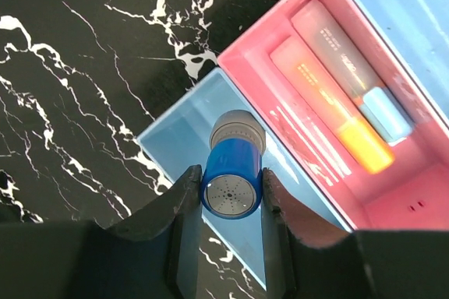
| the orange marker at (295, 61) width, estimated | 2.4 centimetres |
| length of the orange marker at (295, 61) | 11.6 centimetres |
